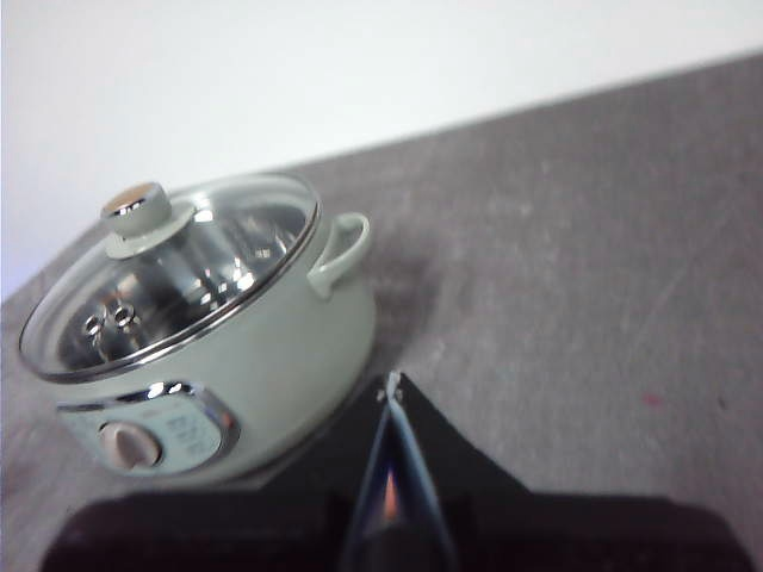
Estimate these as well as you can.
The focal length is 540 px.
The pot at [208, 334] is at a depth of 318 mm.
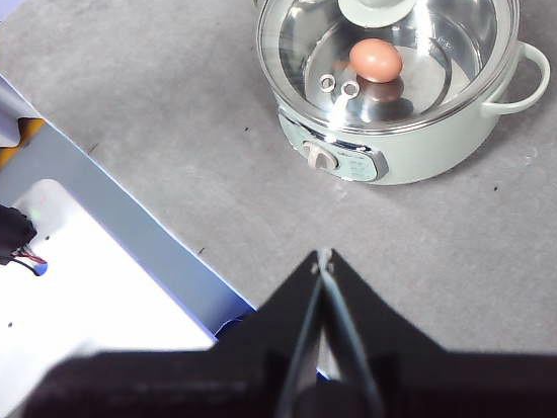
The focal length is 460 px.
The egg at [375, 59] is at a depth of 465 mm.
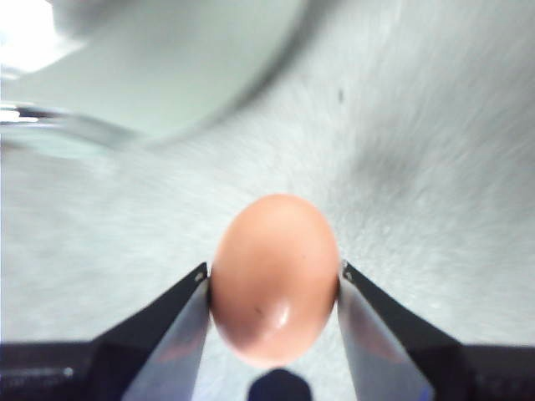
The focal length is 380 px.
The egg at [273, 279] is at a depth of 106 mm.
